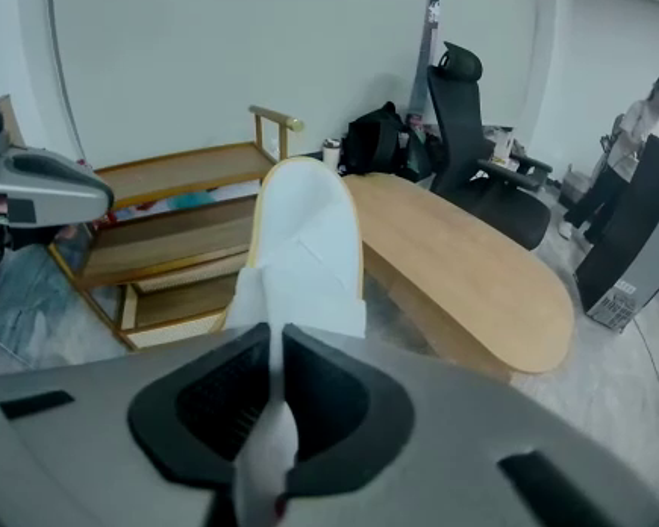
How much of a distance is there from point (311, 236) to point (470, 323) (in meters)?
0.560

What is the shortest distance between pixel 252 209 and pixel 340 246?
27.76 inches

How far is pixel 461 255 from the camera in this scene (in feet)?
2.376

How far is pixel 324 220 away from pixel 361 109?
47.05 inches

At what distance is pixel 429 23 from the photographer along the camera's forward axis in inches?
33.59

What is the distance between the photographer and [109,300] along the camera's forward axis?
0.647 m

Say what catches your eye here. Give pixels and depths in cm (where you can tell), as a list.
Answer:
- dark cabinet (644, 233)
- bystander (635, 149)
- white slipper (305, 227): 16.2 cm
- black office chair (465, 112): 96.0 cm

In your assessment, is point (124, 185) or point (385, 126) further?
point (385, 126)

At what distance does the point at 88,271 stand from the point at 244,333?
0.769 m

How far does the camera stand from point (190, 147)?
0.722 m

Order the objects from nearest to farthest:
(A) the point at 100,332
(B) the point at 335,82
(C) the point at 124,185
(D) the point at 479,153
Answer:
(C) the point at 124,185
(A) the point at 100,332
(B) the point at 335,82
(D) the point at 479,153

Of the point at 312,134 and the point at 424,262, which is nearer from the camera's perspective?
the point at 424,262

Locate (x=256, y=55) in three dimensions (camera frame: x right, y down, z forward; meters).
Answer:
(-0.245, -0.791, 0.620)

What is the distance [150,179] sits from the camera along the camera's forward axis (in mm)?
465

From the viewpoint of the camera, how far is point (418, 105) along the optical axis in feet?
3.946

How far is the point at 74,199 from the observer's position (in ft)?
0.299

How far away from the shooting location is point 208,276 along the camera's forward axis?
39.86 inches

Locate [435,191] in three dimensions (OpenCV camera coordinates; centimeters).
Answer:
(51.1, -31.8, 104.2)
